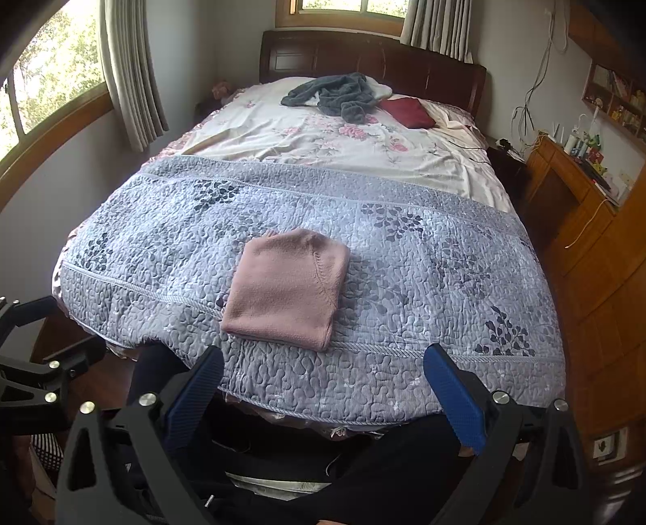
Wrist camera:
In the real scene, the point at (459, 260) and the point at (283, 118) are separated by 44.7 inches, point to point.
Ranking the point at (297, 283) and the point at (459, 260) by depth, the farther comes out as the point at (459, 260).
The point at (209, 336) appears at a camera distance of 18.2 inches.
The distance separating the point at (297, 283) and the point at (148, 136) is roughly 60.3 inches.
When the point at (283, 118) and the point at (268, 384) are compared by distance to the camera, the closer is the point at (268, 384).
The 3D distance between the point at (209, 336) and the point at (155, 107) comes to 62.0 inches.
